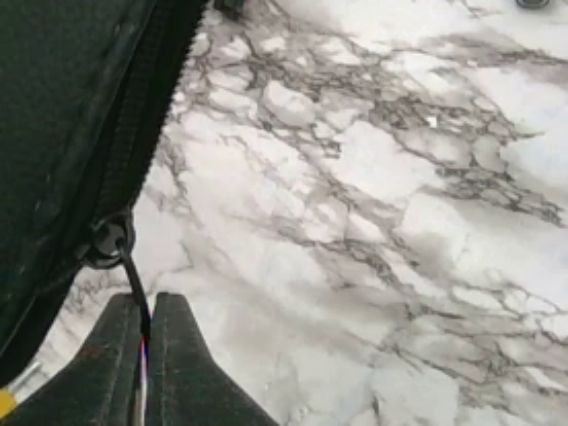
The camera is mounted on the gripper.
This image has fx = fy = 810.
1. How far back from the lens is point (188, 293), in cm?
Somewhere near 42.9 centimeters.
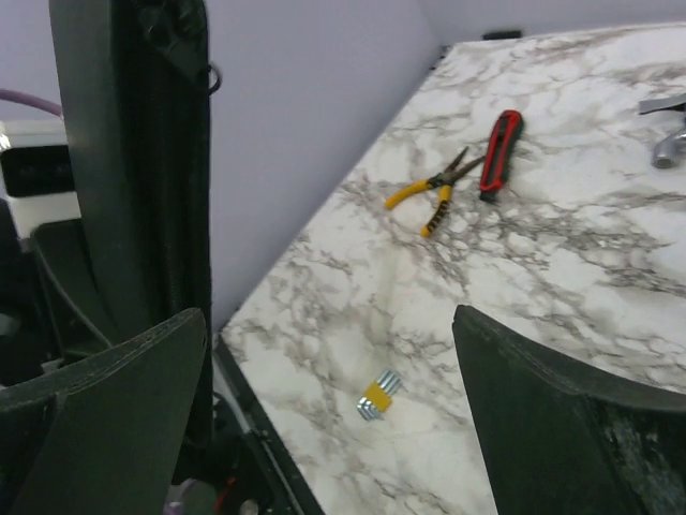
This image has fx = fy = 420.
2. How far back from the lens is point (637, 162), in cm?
Somewhere near 44.4 centimeters.
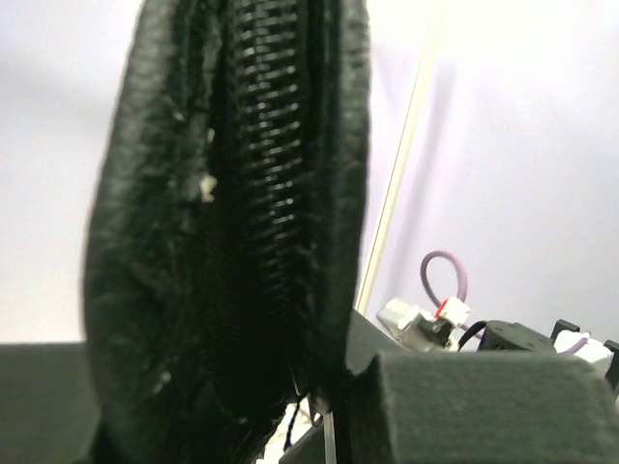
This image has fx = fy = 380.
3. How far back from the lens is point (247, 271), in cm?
Somewhere near 7.1 centimeters.
